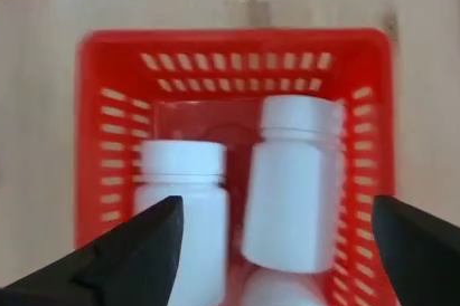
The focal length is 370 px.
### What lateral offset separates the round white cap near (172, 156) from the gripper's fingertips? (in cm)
Roughly 4.2 centimeters to the left.

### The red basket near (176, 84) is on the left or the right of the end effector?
Left, as far as I can tell.

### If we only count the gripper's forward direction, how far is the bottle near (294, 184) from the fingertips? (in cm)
I'd say 3.7 centimeters.

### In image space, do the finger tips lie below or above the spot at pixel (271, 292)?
The finger tips appear above the spot at pixel (271, 292) in the camera image.

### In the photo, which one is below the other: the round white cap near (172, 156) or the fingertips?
In the photo, the fingertips are below the round white cap near (172, 156).

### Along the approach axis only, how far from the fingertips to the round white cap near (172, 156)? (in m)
Something like 0.041 meters.

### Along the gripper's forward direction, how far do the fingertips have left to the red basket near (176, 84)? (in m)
Approximately 0.072 meters.

